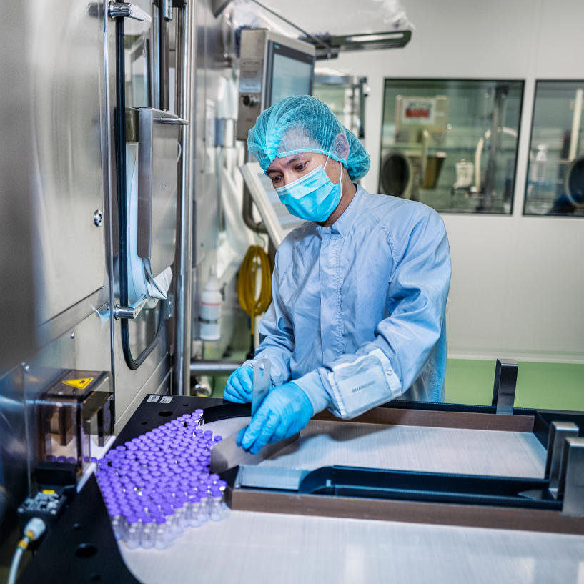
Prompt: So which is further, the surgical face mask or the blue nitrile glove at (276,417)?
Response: surgical face mask

